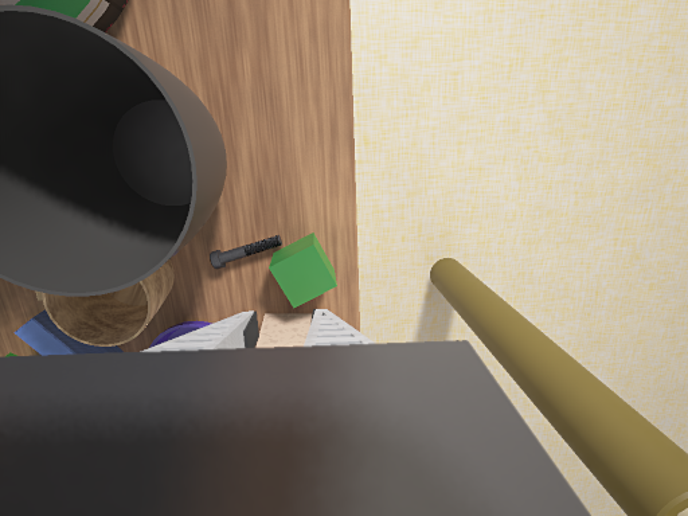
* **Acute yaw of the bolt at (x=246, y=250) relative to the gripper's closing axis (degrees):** 15
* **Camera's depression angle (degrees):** 72
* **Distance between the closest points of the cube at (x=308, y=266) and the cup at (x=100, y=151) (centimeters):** 4.6
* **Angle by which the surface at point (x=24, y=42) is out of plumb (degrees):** 1
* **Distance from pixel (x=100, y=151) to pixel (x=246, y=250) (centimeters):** 10.1
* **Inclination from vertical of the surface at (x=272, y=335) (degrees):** 0
